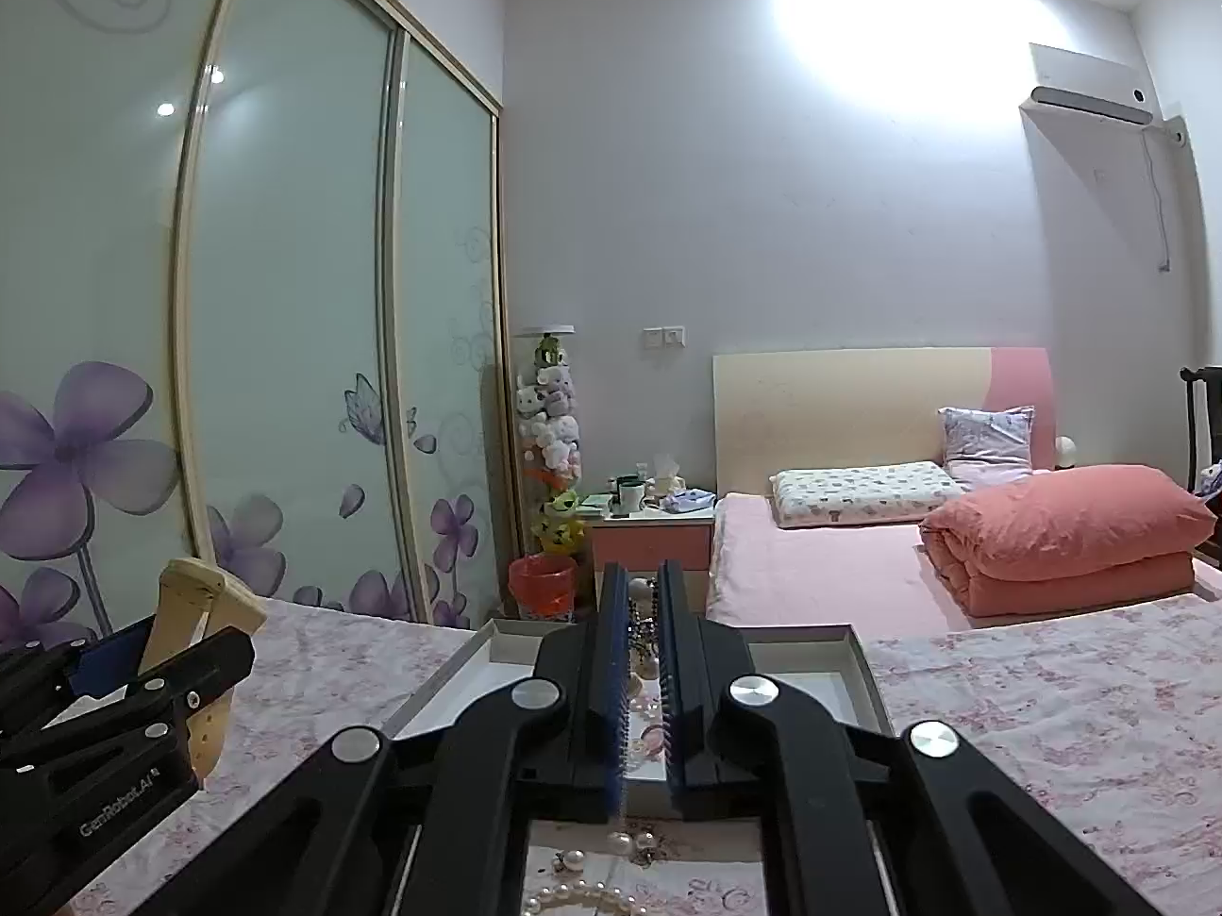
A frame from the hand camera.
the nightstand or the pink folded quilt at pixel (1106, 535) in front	the pink folded quilt
